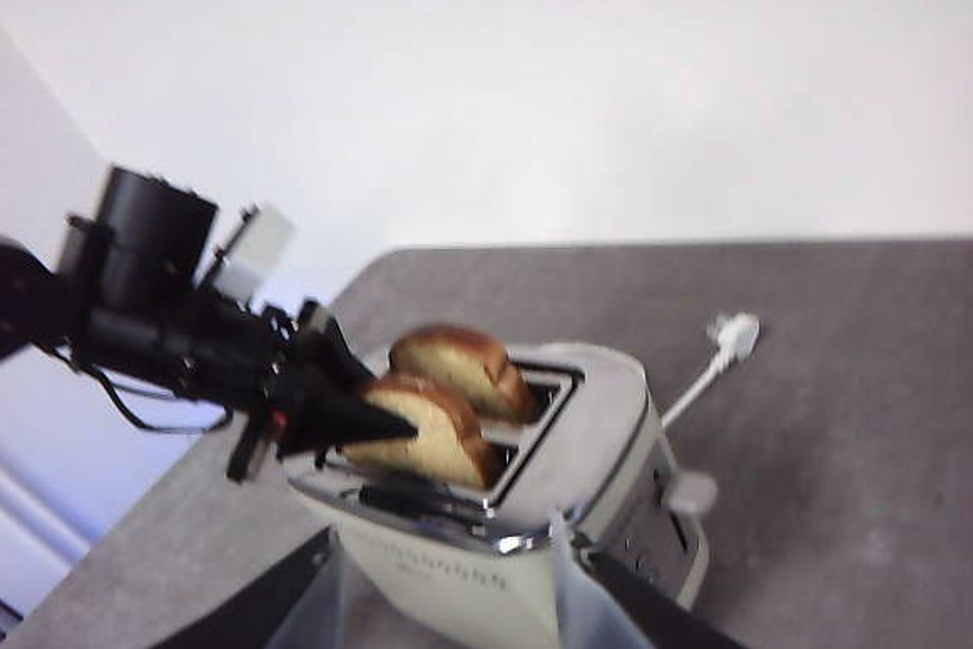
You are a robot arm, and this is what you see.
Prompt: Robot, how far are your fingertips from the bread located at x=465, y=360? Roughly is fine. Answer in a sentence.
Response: Right now, the bread located at x=465, y=360 is 13 inches from the gripper tips.

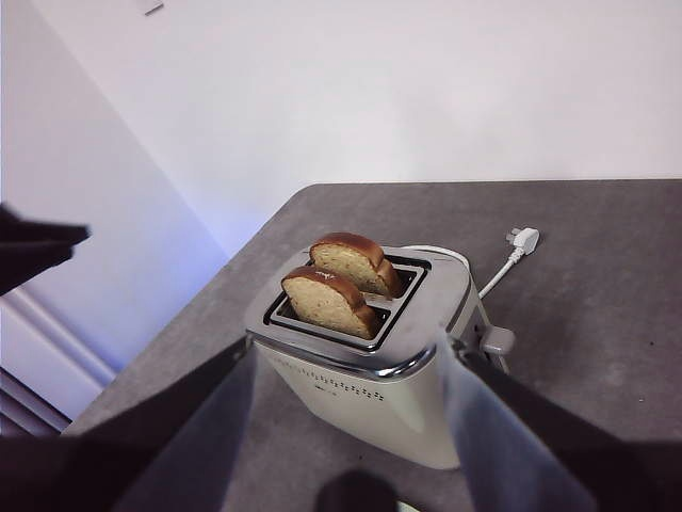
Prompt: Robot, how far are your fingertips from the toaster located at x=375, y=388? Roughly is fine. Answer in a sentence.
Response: Right now, the toaster located at x=375, y=388 is 12 inches from the gripper tips.

